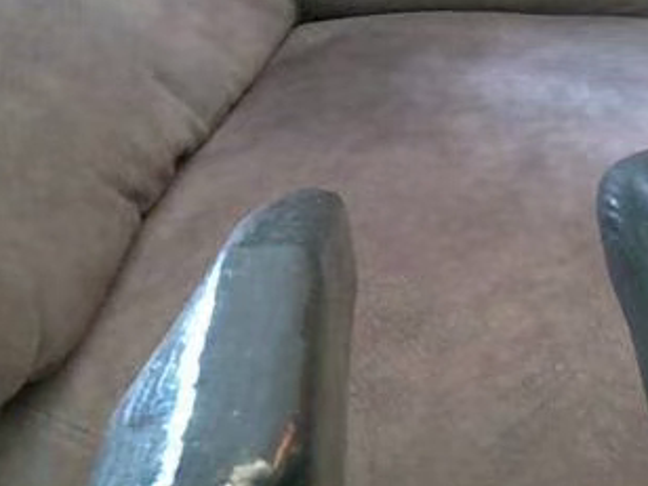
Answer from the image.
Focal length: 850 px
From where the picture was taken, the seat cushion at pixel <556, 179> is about 442 mm away.
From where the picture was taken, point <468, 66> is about 579 mm away.
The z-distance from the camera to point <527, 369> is 366 mm.
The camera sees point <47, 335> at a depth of 373 mm.
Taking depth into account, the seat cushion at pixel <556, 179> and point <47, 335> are 261 mm apart.
